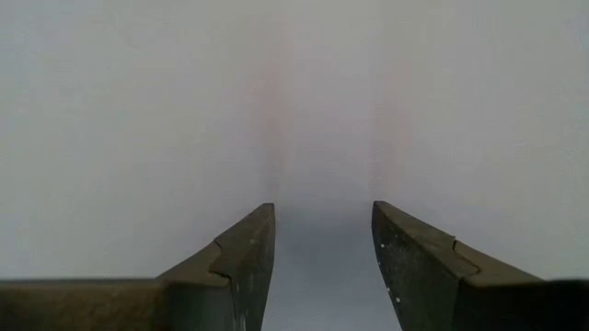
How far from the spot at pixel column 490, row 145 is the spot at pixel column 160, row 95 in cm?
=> 13.0 cm
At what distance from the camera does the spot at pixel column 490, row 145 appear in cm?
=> 11.4 cm
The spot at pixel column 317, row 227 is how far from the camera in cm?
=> 11.1 cm
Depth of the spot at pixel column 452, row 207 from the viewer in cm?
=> 11.2 cm
